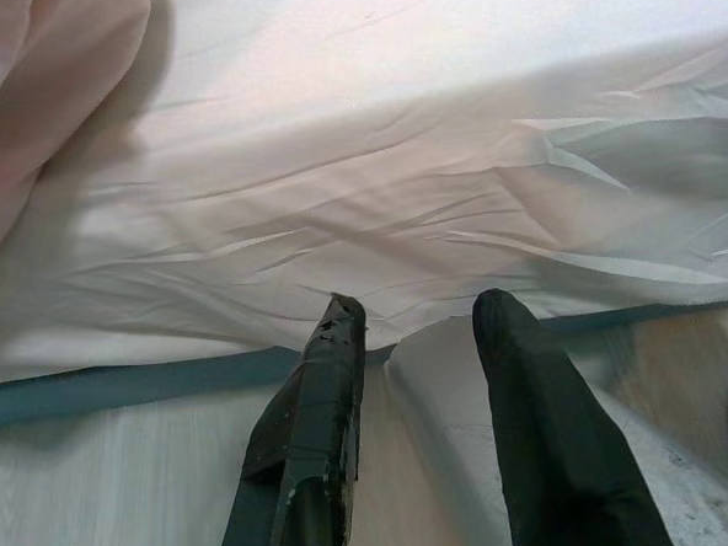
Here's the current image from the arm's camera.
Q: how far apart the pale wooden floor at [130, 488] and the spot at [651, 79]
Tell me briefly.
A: 0.618 meters or so.
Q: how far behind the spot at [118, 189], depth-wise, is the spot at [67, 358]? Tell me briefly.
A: The spot at [67, 358] is 0.133 meters farther back.
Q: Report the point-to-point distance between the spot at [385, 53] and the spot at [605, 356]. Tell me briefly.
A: It comes to 0.464 meters.
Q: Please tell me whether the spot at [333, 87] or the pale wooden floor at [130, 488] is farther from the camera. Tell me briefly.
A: The pale wooden floor at [130, 488] is more distant.
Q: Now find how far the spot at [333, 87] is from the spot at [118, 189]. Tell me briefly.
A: Straight line: 0.105 meters.
